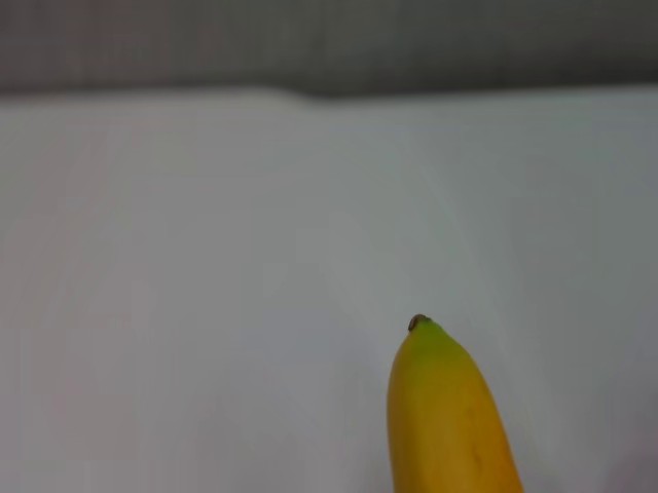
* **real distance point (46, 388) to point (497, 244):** 281 millimetres
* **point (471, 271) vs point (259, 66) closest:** Point (471, 271)
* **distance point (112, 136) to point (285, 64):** 149 millimetres
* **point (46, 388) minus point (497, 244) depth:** -90 millimetres
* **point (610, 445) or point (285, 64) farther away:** Point (285, 64)
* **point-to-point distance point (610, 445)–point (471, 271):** 126 millimetres
